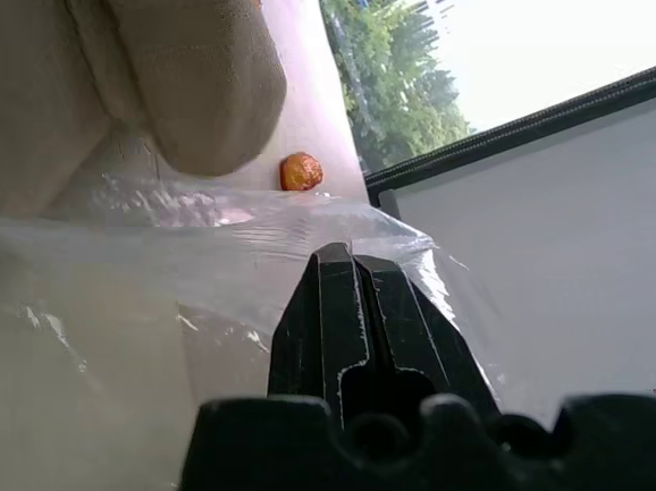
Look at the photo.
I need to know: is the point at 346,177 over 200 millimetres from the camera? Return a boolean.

true

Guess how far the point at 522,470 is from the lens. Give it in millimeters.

48

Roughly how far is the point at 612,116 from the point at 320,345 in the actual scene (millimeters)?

747

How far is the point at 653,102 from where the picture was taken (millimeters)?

636

